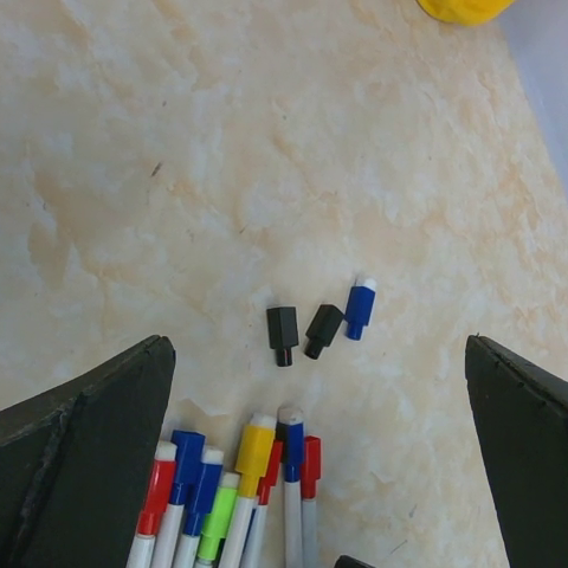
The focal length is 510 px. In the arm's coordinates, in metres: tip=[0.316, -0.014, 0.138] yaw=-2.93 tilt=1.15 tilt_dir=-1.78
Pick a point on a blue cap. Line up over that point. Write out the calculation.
Blue cap: pixel (188, 440)
Going straight down, the gripper lands at: (139, 348)
Gap right in the image ≈ 0.022 m
Gap up in the image ≈ -0.044 m
Image right, in the arm's axes = (cos(yaw), sin(yaw)) = (cos(-2.93), sin(-2.93)) = (-0.978, -0.210)
Image up, in the arm's axes = (-sin(yaw), cos(yaw)) = (0.210, -0.978)
Move = gap right * image right + gap up * image up = 0.022 * (-0.978, -0.210) + (-0.044) * (0.210, -0.978) = (-0.031, 0.038) m
Target = tip + move = (0.316, -0.014) + (-0.031, 0.038) = (0.285, 0.024) m
Length of the move = sqrt((-0.031)^2 + 0.038^2) = 0.049 m
Lined up already (within 0.02 m)? 0.049 >= 0.02, so no
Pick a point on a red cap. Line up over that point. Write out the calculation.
Red cap: pixel (314, 444)
Going straight down, the gripper lands at: (139, 348)
Gap right in the image ≈ 0.103 m
Gap up in the image ≈ -0.055 m
Image right, in the arm's axes = (cos(yaw), sin(yaw)) = (cos(-2.93), sin(-2.93)) = (-0.978, -0.210)
Image up, in the arm's axes = (-sin(yaw), cos(yaw)) = (0.210, -0.978)
Move = gap right * image right + gap up * image up = 0.103 * (-0.978, -0.210) + (-0.055) * (0.210, -0.978) = (-0.112, 0.032) m
Target = tip + move = (0.316, -0.014) + (-0.112, 0.032) = (0.204, 0.018) m
Length of the move = sqrt((-0.112)^2 + 0.032^2) = 0.116 m
Lined up already (within 0.02 m)? 0.116 >= 0.02, so no
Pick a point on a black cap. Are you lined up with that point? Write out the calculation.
Black cap: pixel (328, 320)
Going straight down, the gripper lands at: (139, 348)
Gap right in the image ≈ 0.111 m
Gap up in the image ≈ 0.017 m
Image right, in the arm's axes = (cos(yaw), sin(yaw)) = (cos(-2.93), sin(-2.93)) = (-0.978, -0.210)
Image up, in the arm's axes = (-sin(yaw), cos(yaw)) = (0.210, -0.978)
Move = gap right * image right + gap up * image up = 0.111 * (-0.978, -0.210) + 0.017 * (0.210, -0.978) = (-0.105, -0.040) m
Target = tip + move = (0.316, -0.014) + (-0.105, -0.040) = (0.211, -0.054) m
Length of the move = sqrt((-0.105)^2 + (-0.040)^2) = 0.112 m
Lined up (within 0.02 m)? 0.112 >= 0.02, so no
